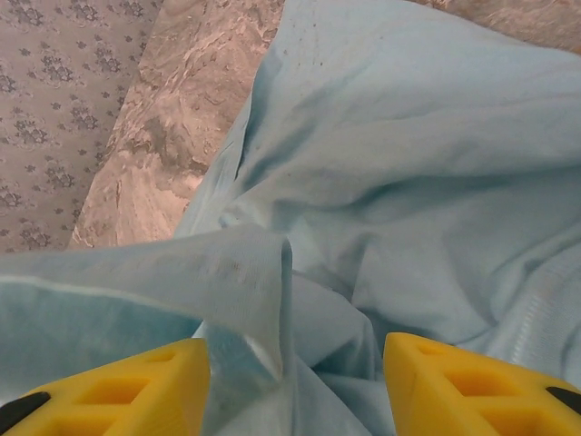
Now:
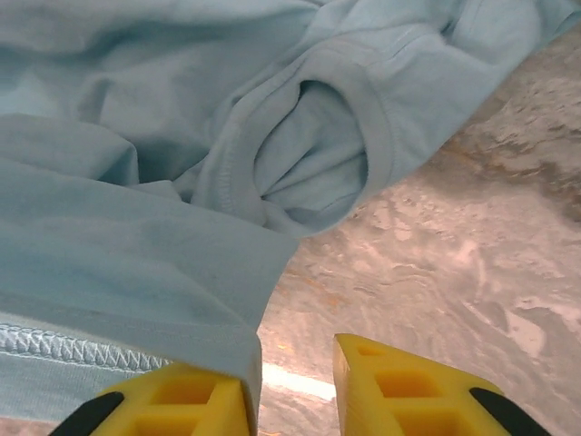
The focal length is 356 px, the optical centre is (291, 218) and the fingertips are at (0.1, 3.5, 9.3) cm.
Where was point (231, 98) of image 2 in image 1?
[521, 261]
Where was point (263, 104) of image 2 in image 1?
[578, 274]
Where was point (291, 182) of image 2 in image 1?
out of view
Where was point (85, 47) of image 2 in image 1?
[352, 200]
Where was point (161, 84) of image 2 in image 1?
[430, 240]
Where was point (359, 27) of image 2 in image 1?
out of view
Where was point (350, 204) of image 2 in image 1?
out of view
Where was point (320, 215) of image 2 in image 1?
out of view
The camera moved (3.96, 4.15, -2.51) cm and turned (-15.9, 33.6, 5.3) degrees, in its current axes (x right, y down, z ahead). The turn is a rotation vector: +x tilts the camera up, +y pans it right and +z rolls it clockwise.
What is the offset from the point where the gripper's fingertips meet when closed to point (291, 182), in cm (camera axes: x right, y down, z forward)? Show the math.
Same point in image 1: out of view, so can't triangulate
Depth by eye ~ 23.9 cm
Right of the camera = (x - centre x) * depth / focal length = (291 - 291) * 23.9 / 356 = 0.0 cm
Down from the camera = (y - centre y) * depth / focal length = (182 - 218) * 23.9 / 356 = -2.4 cm
Offset = (right, down, depth) - fingertips = (0.0, -2.4, 23.9) - (0.1, 3.5, 9.3) = (-0.1, -5.9, 14.6) cm
Would the fingertips close on that exact spot? no
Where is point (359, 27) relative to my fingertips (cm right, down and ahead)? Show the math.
Same point in image 1: out of view, so can't triangulate
Depth by eye ~ 21.1 cm
Right of the camera = (x - centre x) * depth / focal length = (359 - 291) * 21.1 / 356 = 4.0 cm
Down from the camera = (y - centre y) * depth / focal length = (27 - 218) * 21.1 / 356 = -11.3 cm
Offset = (right, down, depth) - fingertips = (4.0, -11.3, 21.1) - (0.1, 3.5, 9.3) = (3.9, -14.8, 11.8) cm
Would the fingertips close on that exact spot? no
